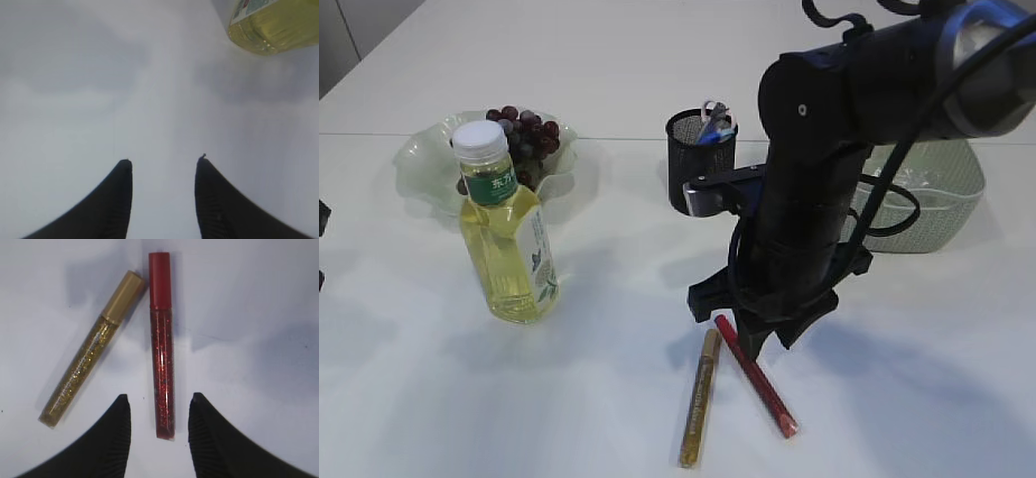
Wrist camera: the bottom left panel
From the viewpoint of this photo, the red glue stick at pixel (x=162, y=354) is 0.16 m away.
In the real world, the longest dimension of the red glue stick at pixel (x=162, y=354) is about 0.13 m.
